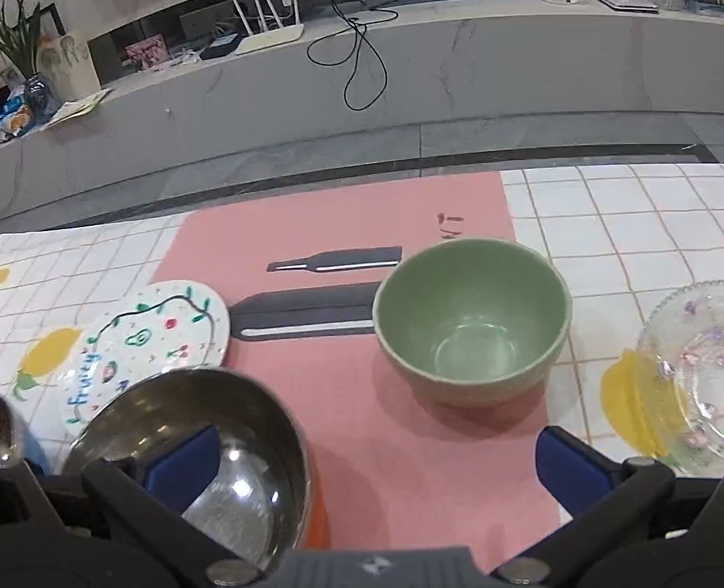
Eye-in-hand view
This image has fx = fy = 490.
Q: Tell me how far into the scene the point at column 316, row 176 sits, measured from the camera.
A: Roughly 1245 mm
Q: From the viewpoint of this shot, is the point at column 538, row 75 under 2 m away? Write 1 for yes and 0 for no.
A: 1
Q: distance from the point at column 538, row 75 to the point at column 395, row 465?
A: Roughly 1251 mm
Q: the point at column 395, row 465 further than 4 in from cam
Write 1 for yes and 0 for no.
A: 1
